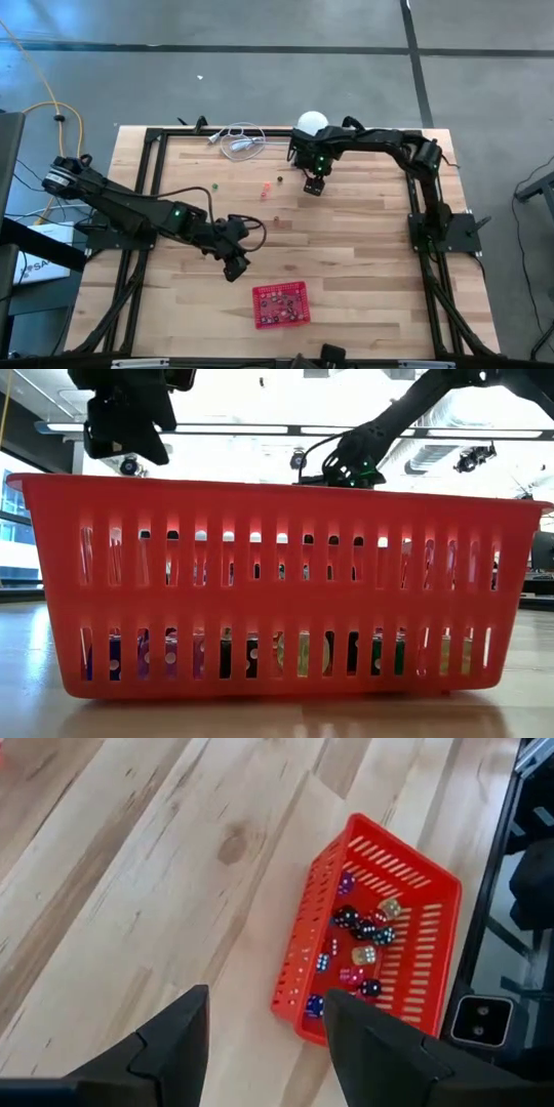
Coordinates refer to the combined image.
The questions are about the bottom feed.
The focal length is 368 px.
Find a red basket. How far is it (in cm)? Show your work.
Pixel: (303, 951)
Opposite edges: (294, 915), (450, 961)
Size in pixels = sqrt((450 - 294)^2 + (961 - 915)^2) = 163 px
Actual size: about 11.6 cm
Distance from the camera = focal length * actual size / size in pixels = 368 * 11.6 / 163 = 26.2 cm
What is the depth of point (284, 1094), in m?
0.264
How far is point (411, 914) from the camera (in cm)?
30.4
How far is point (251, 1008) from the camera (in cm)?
26.2
